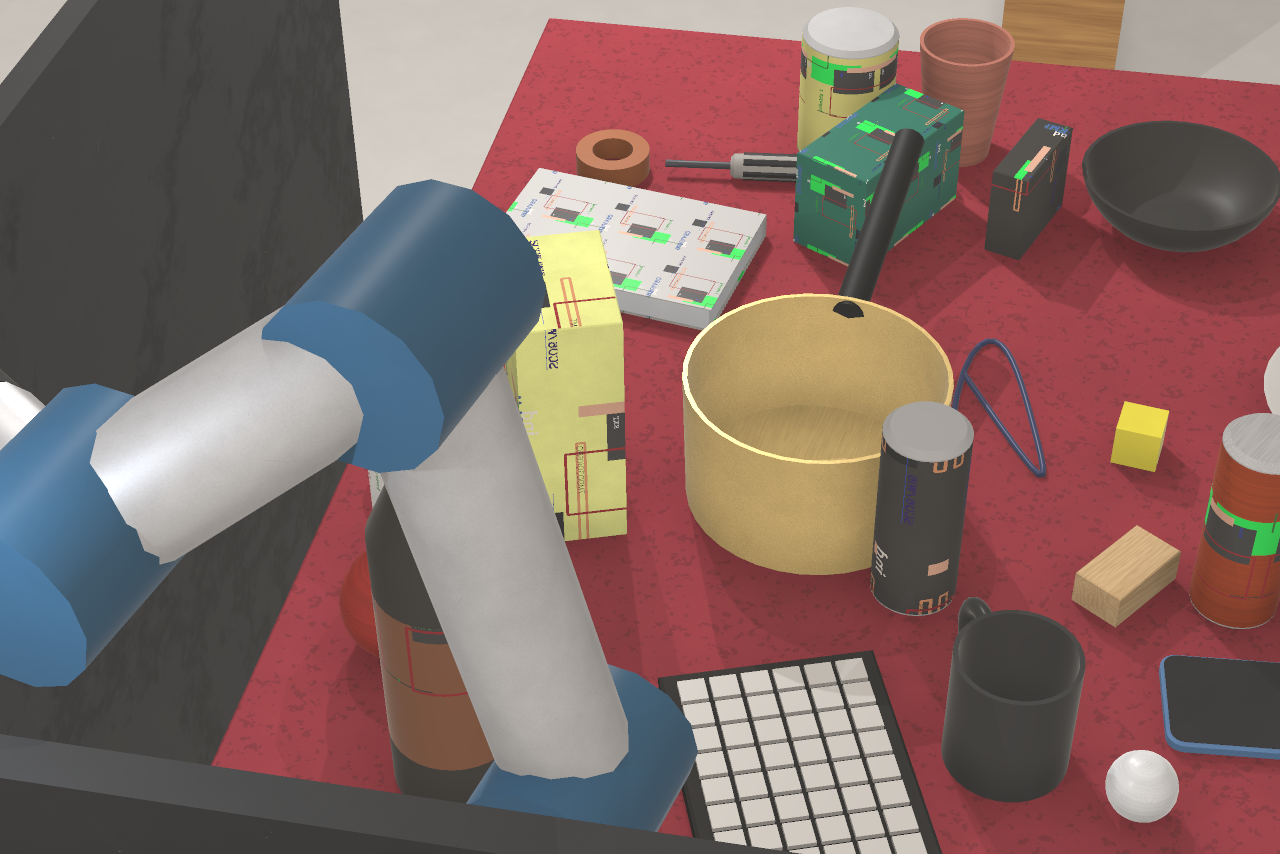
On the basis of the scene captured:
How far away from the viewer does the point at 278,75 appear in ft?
5.933

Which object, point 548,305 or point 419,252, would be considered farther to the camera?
point 548,305

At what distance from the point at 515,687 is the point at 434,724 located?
0.715ft

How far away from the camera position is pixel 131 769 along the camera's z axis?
0.801 m

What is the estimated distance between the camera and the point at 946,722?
123.1 cm

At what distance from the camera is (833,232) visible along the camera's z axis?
160.5 centimetres

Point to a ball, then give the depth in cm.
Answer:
(1142, 786), 118.8 cm

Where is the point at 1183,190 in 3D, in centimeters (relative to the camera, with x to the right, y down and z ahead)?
(41.8, -18.2, 167.6)

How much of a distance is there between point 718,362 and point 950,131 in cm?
32.0

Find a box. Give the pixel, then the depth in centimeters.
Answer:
[858,166], 157.2 centimeters

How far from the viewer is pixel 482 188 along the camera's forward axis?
1697 millimetres

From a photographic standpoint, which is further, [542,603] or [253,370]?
[542,603]

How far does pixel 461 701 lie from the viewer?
1.160m

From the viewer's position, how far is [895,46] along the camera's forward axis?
1653mm

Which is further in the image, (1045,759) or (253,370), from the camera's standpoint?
(1045,759)

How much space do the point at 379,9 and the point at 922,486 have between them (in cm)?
233.2

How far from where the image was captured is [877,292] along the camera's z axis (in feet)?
5.215

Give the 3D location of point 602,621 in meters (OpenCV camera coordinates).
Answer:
(-0.023, 0.119, 1.336)

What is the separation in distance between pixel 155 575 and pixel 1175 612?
27.58 inches
